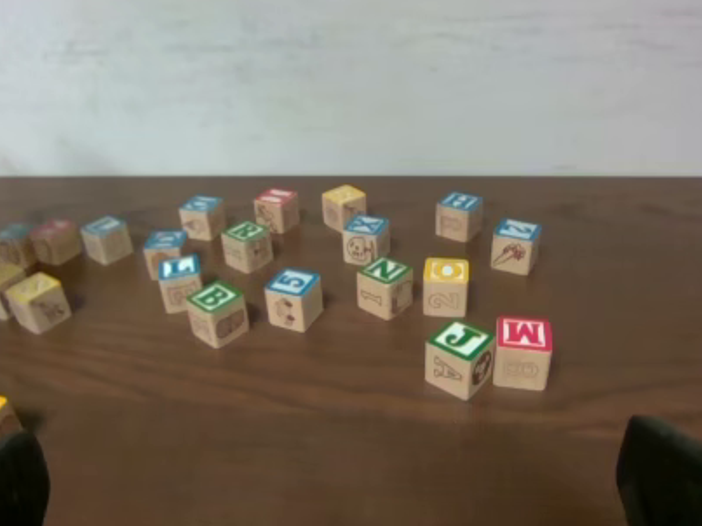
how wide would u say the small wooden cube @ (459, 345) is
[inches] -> ~1.6 inches
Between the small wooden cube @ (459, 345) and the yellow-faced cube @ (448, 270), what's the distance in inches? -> ~3.2 inches
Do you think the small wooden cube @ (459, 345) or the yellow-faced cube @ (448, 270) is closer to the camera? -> the small wooden cube
